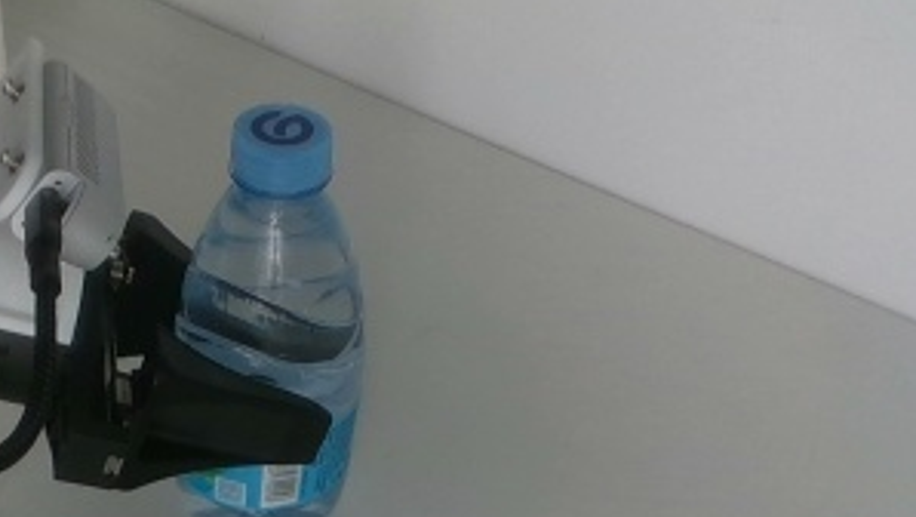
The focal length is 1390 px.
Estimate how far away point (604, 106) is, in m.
0.660
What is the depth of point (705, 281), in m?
0.644
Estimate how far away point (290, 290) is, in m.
0.435
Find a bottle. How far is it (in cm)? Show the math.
Position in the image: (272, 303)
Opposite edges: (176, 324), (361, 324)
Apparent span = 361 − 176 = 185 px
Real span ≈ 6.0 cm
Depth = focal length × real span / apparent span = 1390 × 6.0 / 185 = 45.1 cm
